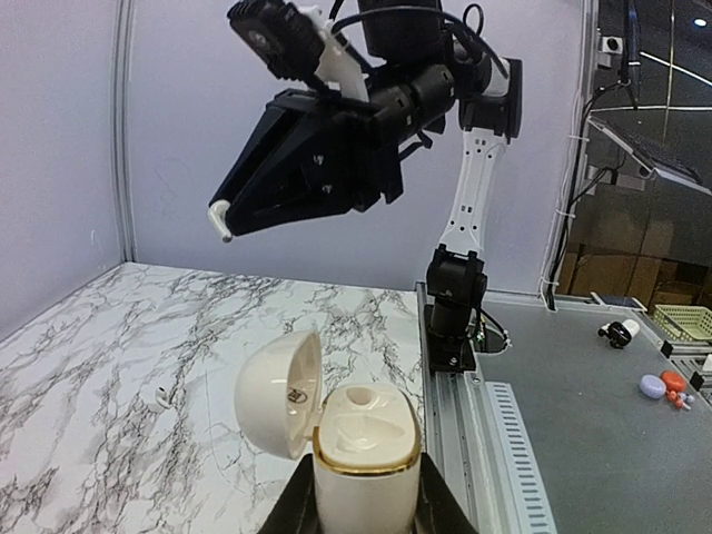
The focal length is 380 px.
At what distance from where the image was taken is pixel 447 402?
454 mm

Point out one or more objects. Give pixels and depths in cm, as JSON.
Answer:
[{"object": "domed lid", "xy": [273, 395], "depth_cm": 6.8}]

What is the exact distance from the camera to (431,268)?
545mm

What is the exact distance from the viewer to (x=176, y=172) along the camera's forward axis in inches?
30.37

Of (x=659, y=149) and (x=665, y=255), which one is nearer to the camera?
(x=659, y=149)

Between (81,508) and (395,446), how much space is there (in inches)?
14.77

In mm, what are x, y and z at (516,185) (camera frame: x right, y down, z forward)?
(311, -180, 702)

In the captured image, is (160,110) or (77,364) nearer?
(77,364)

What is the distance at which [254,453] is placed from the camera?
1.157ft

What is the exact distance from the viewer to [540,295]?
77.3 cm

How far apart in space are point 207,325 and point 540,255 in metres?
0.670

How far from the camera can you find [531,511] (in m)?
0.295

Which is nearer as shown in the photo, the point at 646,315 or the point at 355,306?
the point at 355,306

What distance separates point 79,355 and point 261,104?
58.1cm

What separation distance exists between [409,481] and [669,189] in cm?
314.8

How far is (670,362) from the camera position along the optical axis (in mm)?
531

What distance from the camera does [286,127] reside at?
0.728ft

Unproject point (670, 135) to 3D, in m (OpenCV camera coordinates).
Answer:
(2.348, -1.064, 2.063)
